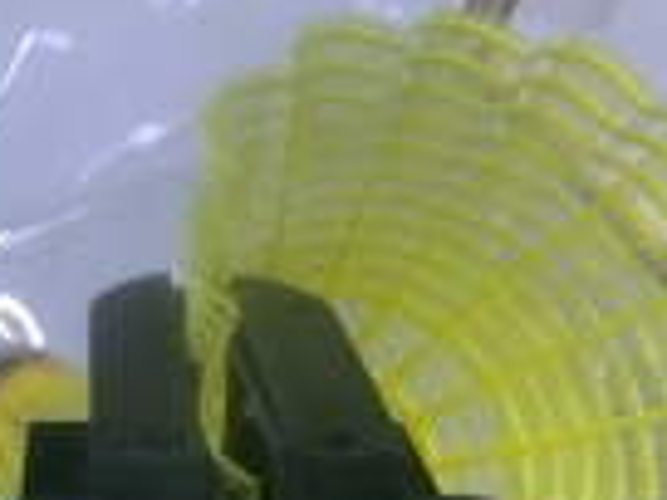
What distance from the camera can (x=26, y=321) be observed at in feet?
0.76

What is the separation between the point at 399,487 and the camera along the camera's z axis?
7.8cm

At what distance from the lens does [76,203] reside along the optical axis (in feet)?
0.83

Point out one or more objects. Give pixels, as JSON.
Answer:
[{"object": "yellow plastic shuttlecock", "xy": [561, 350]}]

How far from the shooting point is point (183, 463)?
0.07 metres

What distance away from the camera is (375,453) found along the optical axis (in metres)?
0.08

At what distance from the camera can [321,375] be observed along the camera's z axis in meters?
0.09
